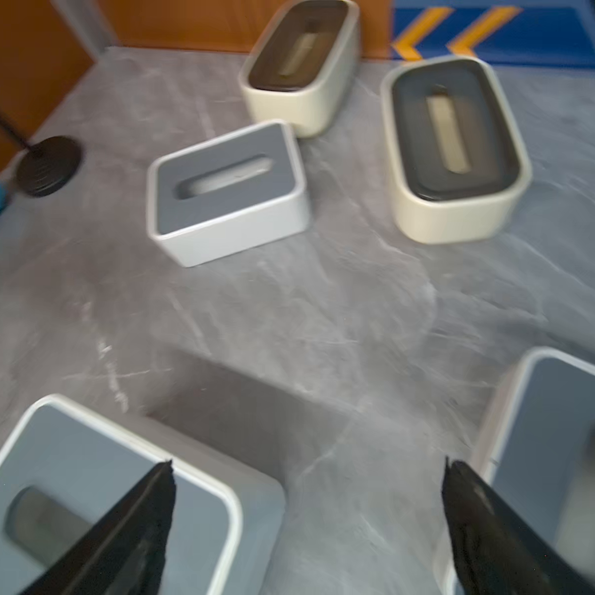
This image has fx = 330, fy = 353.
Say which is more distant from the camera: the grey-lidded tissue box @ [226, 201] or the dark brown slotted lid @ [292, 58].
the dark brown slotted lid
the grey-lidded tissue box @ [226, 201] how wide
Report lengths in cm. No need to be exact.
~19 centimetres
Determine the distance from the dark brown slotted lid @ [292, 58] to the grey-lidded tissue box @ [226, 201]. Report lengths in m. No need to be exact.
~0.23 metres
